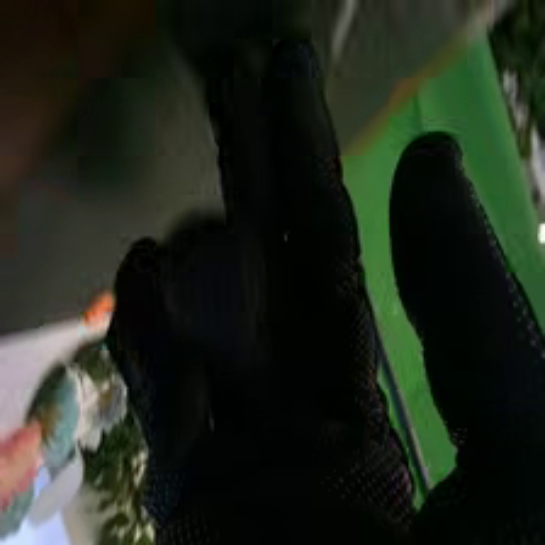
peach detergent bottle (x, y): not found
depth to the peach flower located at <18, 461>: 0.2 m
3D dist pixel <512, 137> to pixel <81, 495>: 3.5 m
